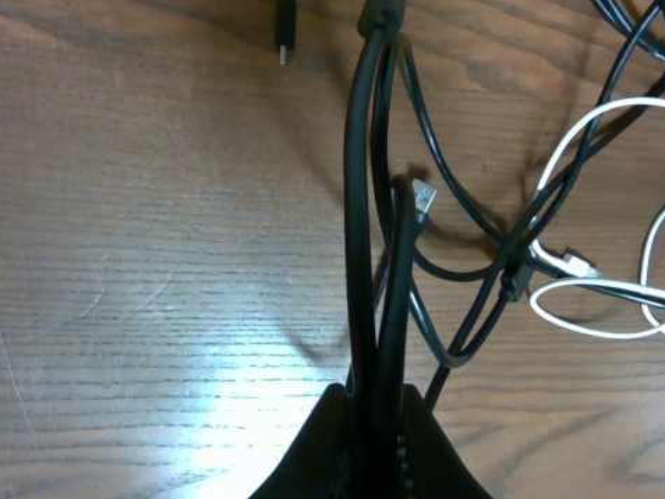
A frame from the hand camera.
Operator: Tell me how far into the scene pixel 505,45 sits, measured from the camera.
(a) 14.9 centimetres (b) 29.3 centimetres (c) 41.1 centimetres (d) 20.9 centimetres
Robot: d
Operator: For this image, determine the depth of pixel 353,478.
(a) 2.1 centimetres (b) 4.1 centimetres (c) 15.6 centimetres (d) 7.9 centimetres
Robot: d
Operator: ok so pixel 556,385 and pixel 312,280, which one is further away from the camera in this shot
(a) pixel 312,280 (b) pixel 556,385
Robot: b
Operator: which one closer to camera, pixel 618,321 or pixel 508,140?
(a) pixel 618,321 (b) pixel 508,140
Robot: b
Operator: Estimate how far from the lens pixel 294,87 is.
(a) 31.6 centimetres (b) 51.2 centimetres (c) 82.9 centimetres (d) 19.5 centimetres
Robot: d
